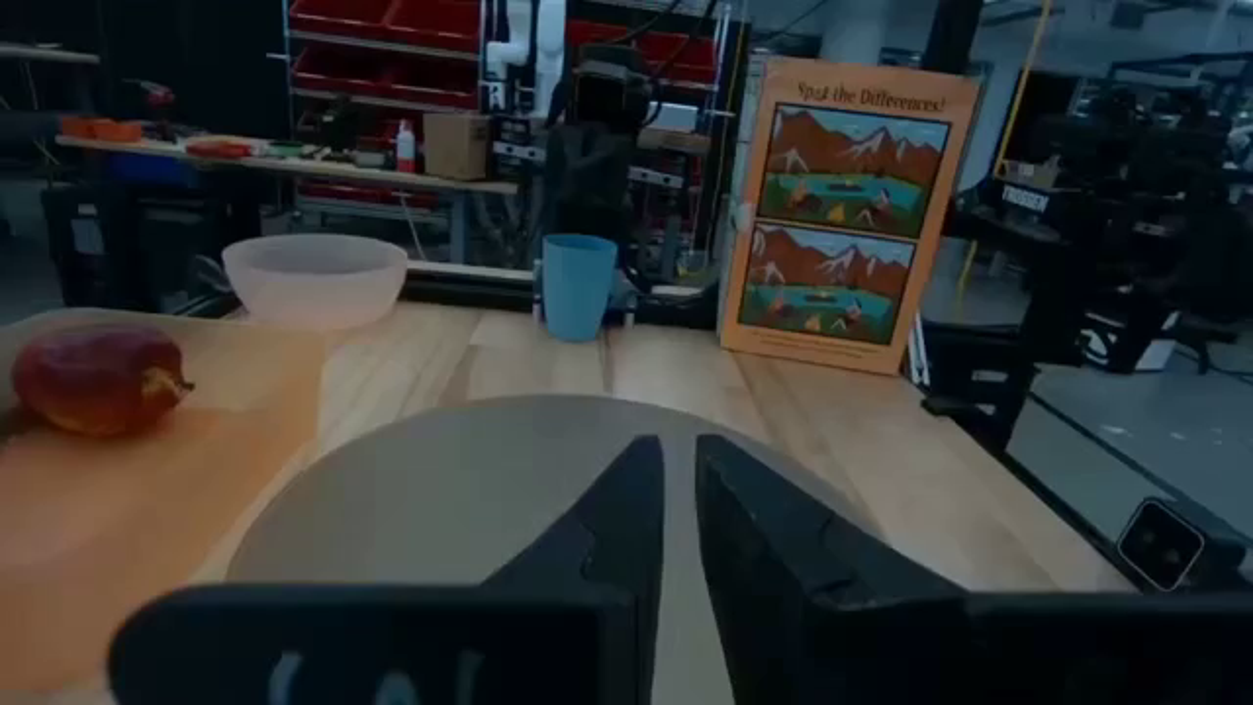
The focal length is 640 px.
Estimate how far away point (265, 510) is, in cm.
36.9
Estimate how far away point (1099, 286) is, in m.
0.771
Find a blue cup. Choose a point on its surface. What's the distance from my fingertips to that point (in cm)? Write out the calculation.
Where the fingertips would meet: at (689, 470), depth ~ 11.0 cm
Blue cup: at (580, 255), depth ~ 64.4 cm
Ahead = object depth - fingertip depth = 64.4 - 11.0 = 53.4 cm
Right of the fingertips ~ -6.1 cm
Down from the fingertips ~ -12.4 cm
Straight-line distance = sqrt(ahead**2 + right**2 + down**2) = sqrt(53.4**2 + (-6.1)**2 + (-12.4)**2) = 55.2 cm
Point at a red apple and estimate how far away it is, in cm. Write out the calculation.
Location: (98, 373)
Edge pixels: (102, 326), (102, 435)
Span in pixels = 435 - 326 = 109 px
True span ~ 6.9 cm
Depth = focal length * true span / span in pixels = 640 * 6.9 / 109 = 40.5 cm
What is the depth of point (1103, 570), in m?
0.411
